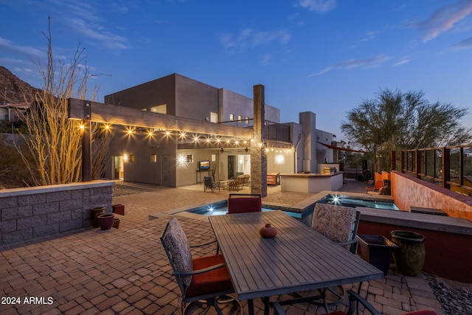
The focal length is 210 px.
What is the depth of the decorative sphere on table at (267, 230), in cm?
244.5
